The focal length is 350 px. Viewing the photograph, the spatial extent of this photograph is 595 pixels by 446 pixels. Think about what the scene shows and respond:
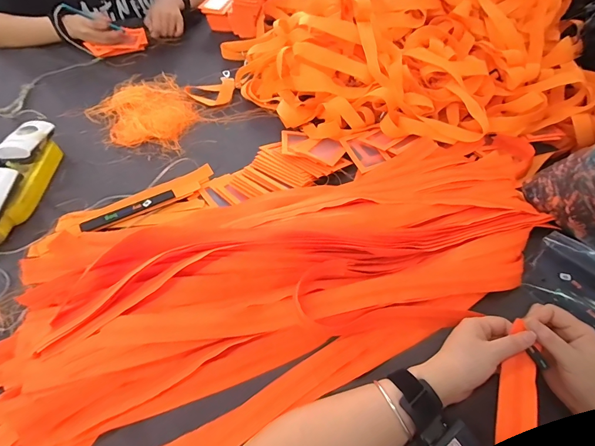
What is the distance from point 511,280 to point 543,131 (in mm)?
402

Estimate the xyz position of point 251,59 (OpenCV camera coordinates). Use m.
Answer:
(-0.103, -0.381, 0.829)

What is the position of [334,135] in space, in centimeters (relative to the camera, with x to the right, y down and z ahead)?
(7.2, -16.4, 65.3)

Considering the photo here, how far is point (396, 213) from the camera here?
1.634 ft

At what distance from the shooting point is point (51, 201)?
0.626 m

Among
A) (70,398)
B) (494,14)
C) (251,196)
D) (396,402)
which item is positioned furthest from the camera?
(494,14)

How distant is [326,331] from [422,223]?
0.679ft

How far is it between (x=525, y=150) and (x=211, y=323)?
0.597m

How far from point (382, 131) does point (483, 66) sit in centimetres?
22.8

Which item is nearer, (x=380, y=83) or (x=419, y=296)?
(x=419, y=296)

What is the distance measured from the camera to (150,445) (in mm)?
392

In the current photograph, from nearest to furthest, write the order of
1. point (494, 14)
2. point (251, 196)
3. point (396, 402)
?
point (396, 402) → point (251, 196) → point (494, 14)

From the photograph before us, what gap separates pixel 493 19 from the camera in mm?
642

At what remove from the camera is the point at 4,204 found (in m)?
0.567

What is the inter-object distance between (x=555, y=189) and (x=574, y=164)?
0.042m

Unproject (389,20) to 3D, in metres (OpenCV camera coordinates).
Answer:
(0.190, -0.416, 0.704)

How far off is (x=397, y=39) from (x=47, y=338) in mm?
767

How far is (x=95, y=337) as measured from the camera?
41.5 centimetres

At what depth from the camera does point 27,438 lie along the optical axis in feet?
1.215

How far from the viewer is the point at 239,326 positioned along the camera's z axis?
16.49 inches

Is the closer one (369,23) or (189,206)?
(189,206)

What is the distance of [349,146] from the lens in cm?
64.6

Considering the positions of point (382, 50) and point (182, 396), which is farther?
point (382, 50)
